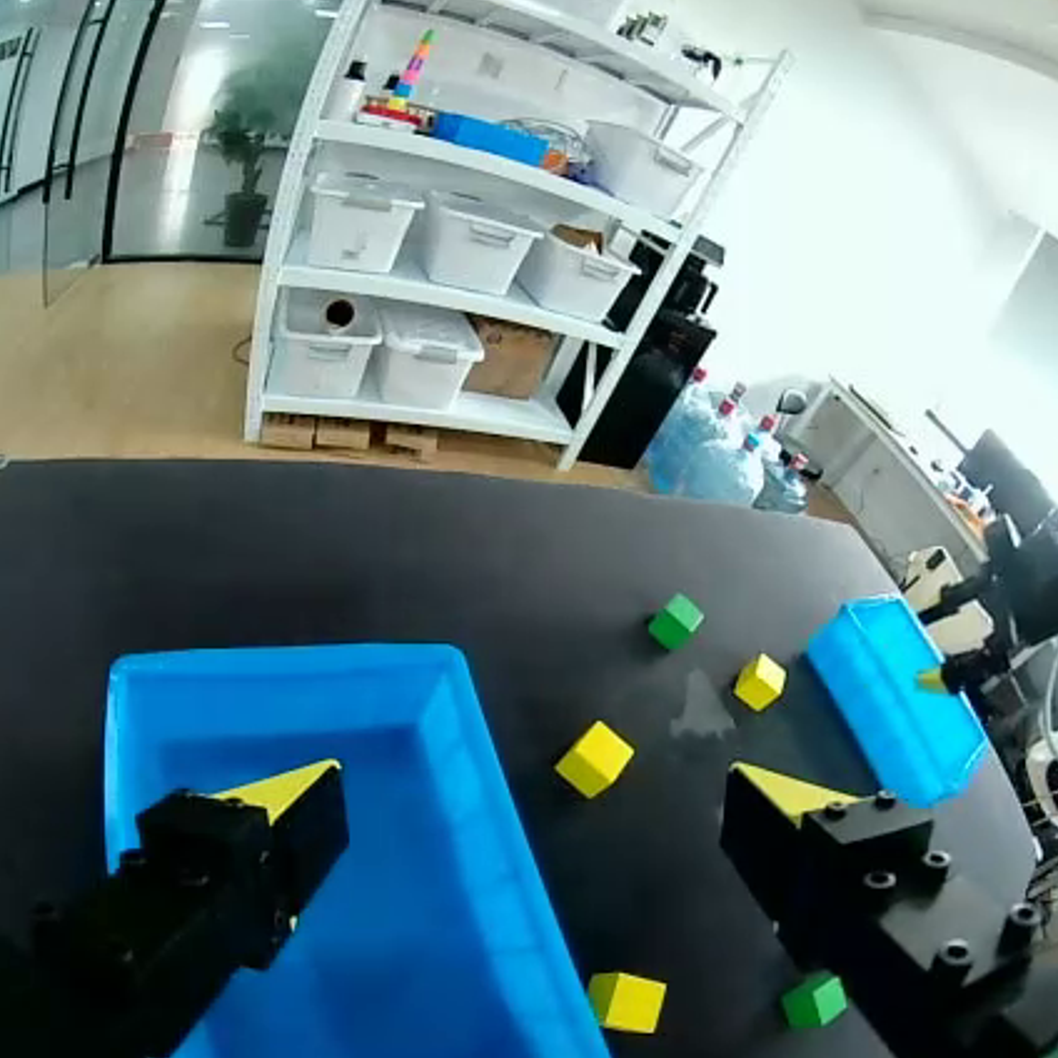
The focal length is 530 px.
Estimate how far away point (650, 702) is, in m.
0.373
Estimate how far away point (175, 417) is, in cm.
132.6
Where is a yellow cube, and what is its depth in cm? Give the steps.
Pixel: (600, 754)
Endpoints: (574, 784), (618, 736)
Size in the image = √((618 − 574)² + (784 − 736)²) = 65 px
Actual size ≈ 3.9 cm
Distance from the camera = focal length × actual size ÷ size in the image = 530 × 3.9 ÷ 65 = 31.8 cm
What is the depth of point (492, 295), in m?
1.304
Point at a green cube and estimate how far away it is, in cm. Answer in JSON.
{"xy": [677, 620], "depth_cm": 40.4}
